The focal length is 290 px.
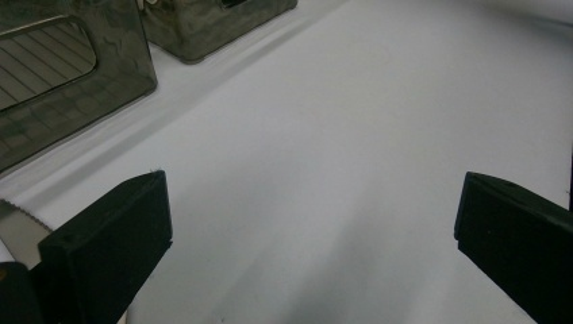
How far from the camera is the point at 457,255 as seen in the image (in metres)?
0.155

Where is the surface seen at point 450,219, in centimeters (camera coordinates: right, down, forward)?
(9.4, 3.3, 16.8)

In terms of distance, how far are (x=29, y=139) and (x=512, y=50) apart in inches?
15.92

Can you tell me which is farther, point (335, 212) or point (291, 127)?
point (291, 127)

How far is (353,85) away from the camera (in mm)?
232

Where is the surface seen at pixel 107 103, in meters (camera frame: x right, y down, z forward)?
(-0.109, -0.036, 0.177)

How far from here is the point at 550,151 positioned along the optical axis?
21.1 centimetres

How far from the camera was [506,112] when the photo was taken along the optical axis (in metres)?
0.233

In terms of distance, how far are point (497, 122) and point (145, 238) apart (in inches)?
10.05

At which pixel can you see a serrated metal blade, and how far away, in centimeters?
[19,227], 13.5 centimeters

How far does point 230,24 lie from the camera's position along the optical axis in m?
0.232

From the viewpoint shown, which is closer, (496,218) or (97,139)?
(496,218)

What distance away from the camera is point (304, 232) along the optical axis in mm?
153

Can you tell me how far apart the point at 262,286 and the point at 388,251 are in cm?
6.7

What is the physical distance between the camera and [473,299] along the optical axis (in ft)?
0.464

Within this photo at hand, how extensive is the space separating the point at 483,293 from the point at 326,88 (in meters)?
0.162

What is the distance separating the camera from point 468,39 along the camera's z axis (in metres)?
0.300
